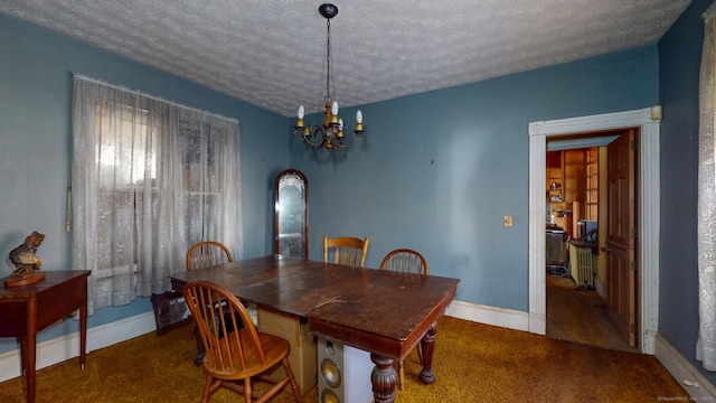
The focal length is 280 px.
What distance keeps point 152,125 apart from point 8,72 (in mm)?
902

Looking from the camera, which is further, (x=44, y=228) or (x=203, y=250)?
(x=203, y=250)

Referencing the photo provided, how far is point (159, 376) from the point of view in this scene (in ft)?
6.74

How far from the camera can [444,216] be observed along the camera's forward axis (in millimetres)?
3203

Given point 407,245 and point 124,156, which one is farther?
point 407,245

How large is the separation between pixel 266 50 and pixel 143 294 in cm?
253

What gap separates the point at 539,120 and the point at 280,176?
312cm

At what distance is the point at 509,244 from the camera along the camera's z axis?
288cm

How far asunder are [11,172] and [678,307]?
4888 mm

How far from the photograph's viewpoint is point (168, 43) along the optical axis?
2.32m

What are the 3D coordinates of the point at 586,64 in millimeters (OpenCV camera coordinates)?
(2106, -1262, 2574)

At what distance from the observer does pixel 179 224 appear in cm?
289

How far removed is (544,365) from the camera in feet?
7.15

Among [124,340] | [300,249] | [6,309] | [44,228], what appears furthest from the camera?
[300,249]

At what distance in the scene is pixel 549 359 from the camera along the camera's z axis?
2.26 metres

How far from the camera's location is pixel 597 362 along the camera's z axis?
2.22 m

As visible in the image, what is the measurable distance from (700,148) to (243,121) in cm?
411

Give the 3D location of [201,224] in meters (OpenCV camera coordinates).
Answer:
(-1.74, 0.26, 3.12)

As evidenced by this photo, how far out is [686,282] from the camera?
1.87 m

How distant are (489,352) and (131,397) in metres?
2.66

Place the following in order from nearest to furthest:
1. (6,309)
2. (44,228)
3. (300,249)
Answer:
1. (6,309)
2. (44,228)
3. (300,249)

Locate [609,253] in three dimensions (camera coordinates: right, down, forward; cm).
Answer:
(281, 58, 313)

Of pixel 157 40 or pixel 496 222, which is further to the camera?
pixel 496 222
